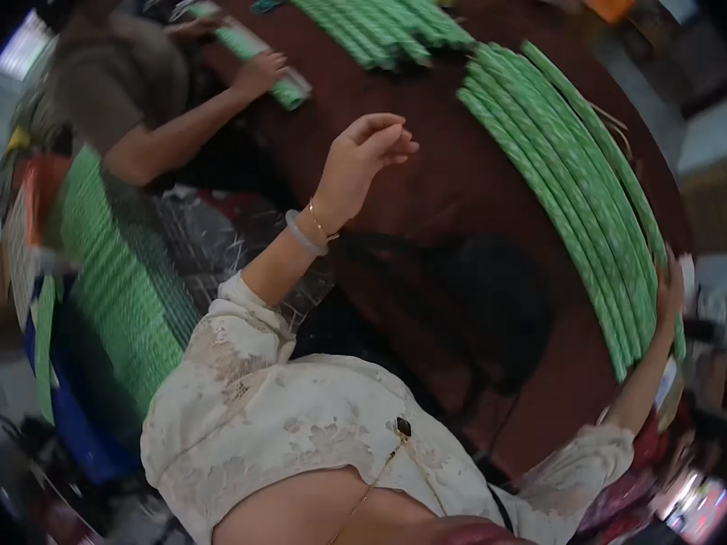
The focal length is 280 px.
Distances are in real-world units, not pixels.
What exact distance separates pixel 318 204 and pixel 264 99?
379 mm

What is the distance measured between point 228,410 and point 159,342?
0.723 metres

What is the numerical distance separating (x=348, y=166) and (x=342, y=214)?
0.161 ft

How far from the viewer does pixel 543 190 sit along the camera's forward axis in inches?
16.03

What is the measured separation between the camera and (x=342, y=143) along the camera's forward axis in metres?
0.267

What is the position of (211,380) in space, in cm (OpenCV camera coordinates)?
(-11.3, 7.9, 17.2)

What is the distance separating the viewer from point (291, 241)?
296 mm

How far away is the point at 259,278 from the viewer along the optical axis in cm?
31.7

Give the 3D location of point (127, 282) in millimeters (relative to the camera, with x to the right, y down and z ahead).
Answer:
(-789, 29, 680)

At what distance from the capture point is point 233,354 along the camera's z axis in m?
0.216

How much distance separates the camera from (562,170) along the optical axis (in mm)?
381

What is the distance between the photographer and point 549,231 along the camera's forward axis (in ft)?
1.334

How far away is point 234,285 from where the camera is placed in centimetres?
32.1

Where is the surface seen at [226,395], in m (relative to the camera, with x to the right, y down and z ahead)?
(-0.096, 0.085, 0.164)

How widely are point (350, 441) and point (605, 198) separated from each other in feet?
1.792

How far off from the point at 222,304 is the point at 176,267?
78.0 cm

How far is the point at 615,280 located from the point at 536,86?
40.2cm

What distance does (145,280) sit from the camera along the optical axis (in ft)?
2.250
